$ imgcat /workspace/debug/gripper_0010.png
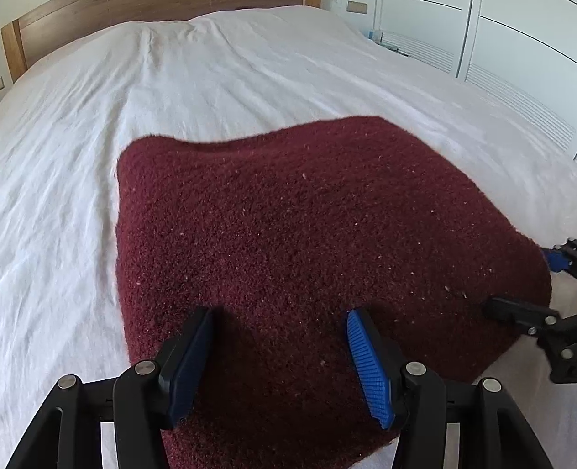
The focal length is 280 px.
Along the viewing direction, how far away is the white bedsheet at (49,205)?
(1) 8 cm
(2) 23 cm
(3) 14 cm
2
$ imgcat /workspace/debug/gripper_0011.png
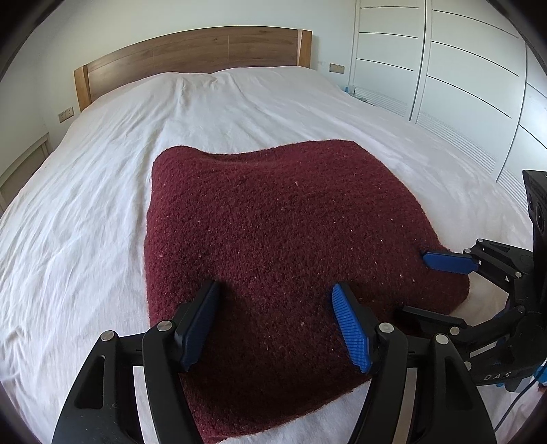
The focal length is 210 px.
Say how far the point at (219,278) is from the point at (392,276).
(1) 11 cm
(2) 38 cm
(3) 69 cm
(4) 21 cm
1
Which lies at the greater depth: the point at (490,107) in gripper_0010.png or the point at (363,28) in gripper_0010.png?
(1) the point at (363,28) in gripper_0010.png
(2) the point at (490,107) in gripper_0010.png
1
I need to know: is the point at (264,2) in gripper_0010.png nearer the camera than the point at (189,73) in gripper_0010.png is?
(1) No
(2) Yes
1
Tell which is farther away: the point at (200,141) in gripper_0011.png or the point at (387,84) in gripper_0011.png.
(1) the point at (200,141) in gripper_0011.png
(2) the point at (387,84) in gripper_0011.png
2
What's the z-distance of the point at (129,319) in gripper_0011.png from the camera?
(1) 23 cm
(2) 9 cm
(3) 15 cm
3
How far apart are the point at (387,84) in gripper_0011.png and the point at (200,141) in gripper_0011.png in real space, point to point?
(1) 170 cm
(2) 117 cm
1
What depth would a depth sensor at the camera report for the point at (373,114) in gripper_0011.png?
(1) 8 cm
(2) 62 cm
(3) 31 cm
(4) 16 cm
2
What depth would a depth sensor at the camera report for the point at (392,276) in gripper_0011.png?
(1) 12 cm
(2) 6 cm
1
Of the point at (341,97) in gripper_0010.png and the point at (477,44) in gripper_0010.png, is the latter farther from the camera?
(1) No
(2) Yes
2
